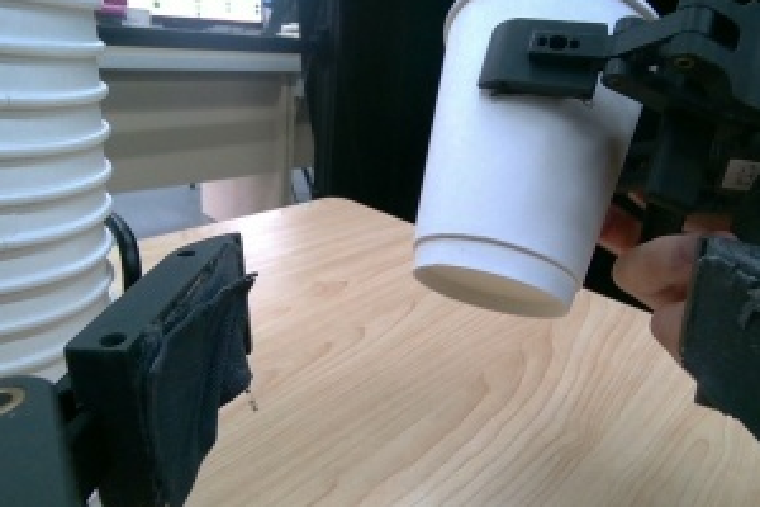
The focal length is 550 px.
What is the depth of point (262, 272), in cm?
48.1
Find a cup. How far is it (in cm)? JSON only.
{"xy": [528, 150], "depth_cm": 17.6}
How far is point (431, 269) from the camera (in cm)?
18.9
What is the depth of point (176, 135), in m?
1.674
